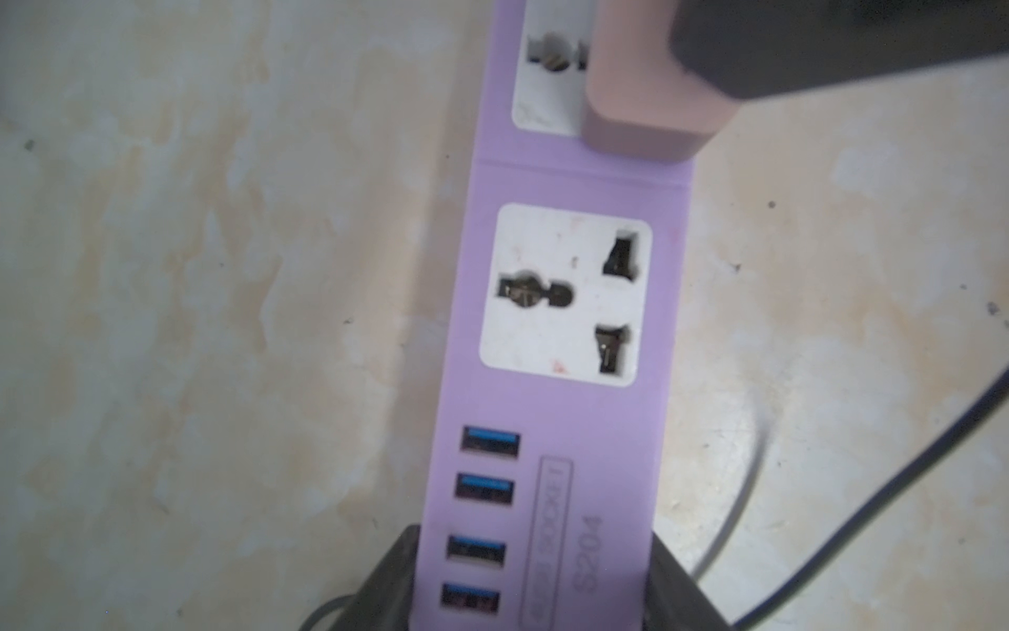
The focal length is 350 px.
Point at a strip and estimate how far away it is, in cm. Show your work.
Position in the image: (568, 416)
Edge pixels: (451, 309), (674, 337)
Apparent size = sqrt((674 - 451)**2 + (337 - 309)**2) = 225 px
Actual size ~ 4.4 cm
Distance = focal length * actual size / apparent size = 350 * 4.4 / 225 = 6.8 cm
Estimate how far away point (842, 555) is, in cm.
9.4
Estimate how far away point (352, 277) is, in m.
0.099
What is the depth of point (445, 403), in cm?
7.1
